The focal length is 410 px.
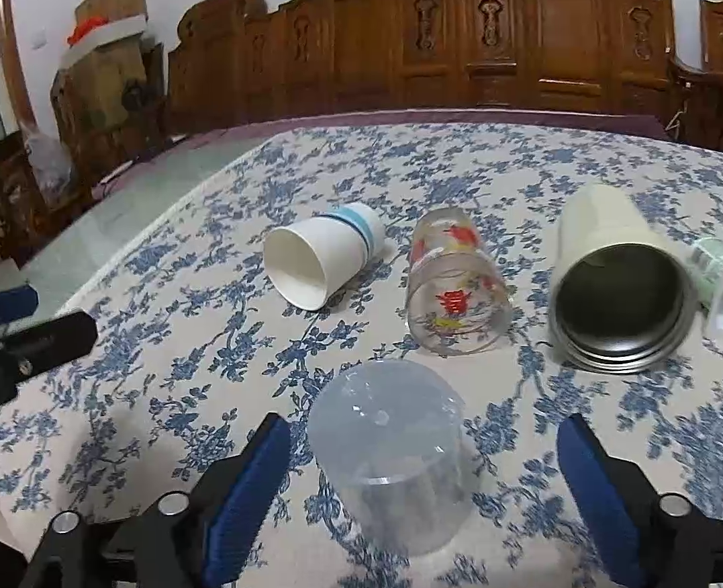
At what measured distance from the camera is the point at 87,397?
0.296m

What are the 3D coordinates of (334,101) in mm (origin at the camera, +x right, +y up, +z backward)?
(-118, 709, -1419)

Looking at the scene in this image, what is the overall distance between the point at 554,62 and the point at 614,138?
2.304 feet

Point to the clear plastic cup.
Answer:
(389,454)

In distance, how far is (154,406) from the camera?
0.900 feet

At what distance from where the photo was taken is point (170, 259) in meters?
0.454

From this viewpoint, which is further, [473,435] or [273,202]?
[273,202]

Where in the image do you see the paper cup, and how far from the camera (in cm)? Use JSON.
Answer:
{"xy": [322, 259], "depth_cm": 29.1}

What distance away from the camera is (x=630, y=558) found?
0.055 metres

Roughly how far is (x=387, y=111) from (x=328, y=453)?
1310mm

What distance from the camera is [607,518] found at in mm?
70

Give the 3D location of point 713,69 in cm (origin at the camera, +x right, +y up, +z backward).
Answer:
(105.4, 74.0, -79.3)

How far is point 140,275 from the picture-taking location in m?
0.443

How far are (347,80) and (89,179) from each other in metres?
1.190

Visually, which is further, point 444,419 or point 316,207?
point 316,207

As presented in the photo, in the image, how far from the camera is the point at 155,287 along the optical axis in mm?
412

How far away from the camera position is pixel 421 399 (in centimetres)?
14.4

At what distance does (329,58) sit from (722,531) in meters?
1.614

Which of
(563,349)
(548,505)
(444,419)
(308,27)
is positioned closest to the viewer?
(444,419)
